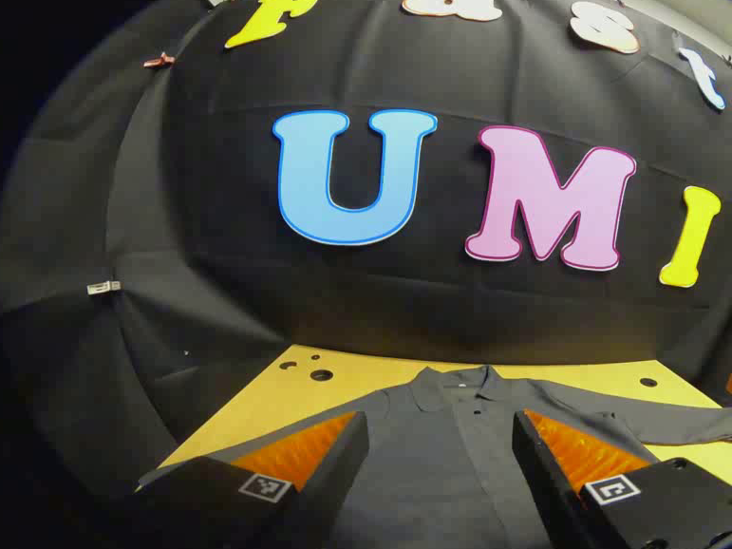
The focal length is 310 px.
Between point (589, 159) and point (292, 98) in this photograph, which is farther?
point (292, 98)

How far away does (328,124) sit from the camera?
55.3 centimetres

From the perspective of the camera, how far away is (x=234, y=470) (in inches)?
3.25

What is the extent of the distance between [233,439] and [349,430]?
0.422 m

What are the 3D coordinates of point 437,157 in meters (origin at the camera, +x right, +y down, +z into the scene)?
(0.124, -0.255, 0.529)

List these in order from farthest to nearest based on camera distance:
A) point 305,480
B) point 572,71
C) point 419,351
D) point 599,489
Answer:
point 419,351, point 572,71, point 305,480, point 599,489

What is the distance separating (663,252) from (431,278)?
1.826ft

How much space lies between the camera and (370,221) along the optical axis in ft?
1.953

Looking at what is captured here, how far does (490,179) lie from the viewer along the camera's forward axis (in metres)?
0.511

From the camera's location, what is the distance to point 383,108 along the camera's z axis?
51.9cm

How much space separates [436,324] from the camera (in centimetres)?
67.0

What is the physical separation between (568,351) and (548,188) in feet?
1.518

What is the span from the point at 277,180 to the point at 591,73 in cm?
72.2

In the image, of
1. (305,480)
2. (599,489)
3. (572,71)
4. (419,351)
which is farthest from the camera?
(419,351)

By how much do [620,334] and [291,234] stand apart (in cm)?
84.9

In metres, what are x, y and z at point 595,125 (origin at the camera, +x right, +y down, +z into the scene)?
(0.425, -0.350, 0.404)

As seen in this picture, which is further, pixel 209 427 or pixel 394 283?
pixel 394 283

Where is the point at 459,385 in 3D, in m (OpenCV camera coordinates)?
(0.186, 0.267, 0.581)

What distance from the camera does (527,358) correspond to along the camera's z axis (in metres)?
0.646

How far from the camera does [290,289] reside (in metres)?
0.721

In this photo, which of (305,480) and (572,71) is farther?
(572,71)

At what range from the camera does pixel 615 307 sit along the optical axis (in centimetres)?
53.3

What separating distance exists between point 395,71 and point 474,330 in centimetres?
66.7
